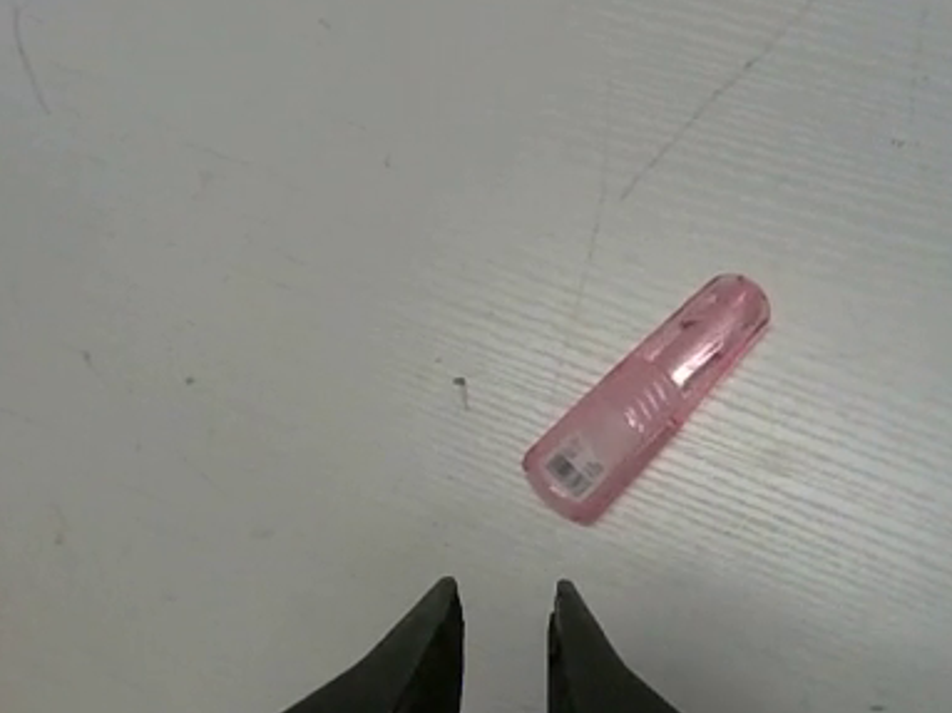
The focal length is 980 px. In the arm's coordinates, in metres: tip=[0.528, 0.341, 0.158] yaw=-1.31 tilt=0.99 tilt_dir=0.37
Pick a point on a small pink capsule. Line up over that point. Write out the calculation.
Small pink capsule: pixel (620, 426)
Where the gripper would land: (603, 597)
Error right in the image ≈ 0.005 m
Error up in the image ≈ 0.050 m
Image right, in the arm's axes = (cos(yaw), sin(yaw)) = (cos(-1.31), sin(-1.31)) = (0.258, -0.966)
Image up, in the arm's axes = (-sin(yaw), cos(yaw)) = (0.966, 0.258)
Move = error right × image right + error up × image up = 0.005 × (0.258, -0.966) + 0.050 × (0.966, 0.258) = (0.050, 0.008) m
Target = tip + move = (0.528, 0.341) + (0.050, 0.008) = (0.578, 0.349) m
Distance to move = √(0.050² + 0.008²) = 0.051 m
Already lined up (within 0.02 m)? 0.051 ≥ 0.02, so no
